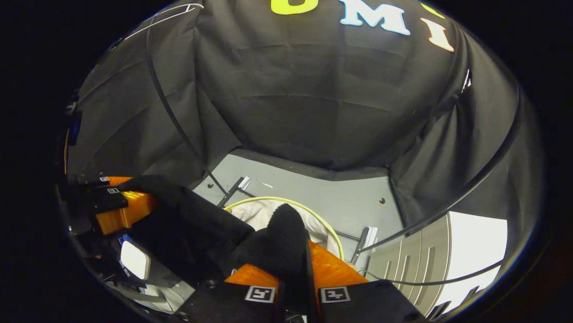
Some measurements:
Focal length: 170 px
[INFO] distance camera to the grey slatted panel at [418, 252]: 24.2 centimetres
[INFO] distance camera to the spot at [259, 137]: 103.8 centimetres
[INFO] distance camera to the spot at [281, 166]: 111.2 centimetres
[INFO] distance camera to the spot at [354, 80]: 63.7 centimetres
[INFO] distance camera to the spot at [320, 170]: 105.4 centimetres
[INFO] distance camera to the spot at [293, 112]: 84.7 centimetres
